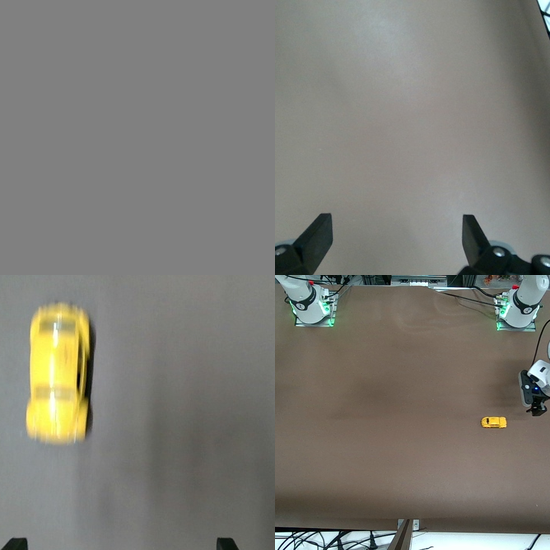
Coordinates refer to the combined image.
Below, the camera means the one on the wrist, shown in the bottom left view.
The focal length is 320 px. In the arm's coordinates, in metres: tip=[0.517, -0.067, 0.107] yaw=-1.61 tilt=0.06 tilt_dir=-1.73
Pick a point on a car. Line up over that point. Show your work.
Car: at (58, 373)
Where the gripper would land: (124, 483)
Gap right in the image ≈ -0.047 m
Gap up in the image ≈ 0.092 m
Image right, in the arm's axes = (cos(yaw), sin(yaw)) = (cos(-1.61), sin(-1.61)) = (-0.039, -0.999)
Image up, in the arm's axes = (-sin(yaw), cos(yaw)) = (0.999, -0.039)
Move = gap right × image right + gap up × image up = -0.047 × (-0.039, -0.999) + 0.092 × (0.999, -0.039) = (0.094, 0.043) m
Target = tip + move = (0.517, -0.067) + (0.094, 0.043) = (0.611, -0.024) m
Length of the move = √(0.094² + 0.043²) = 0.103 m
Lined up before moving (within 0.02 m)? 0.103 ≥ 0.02, so no
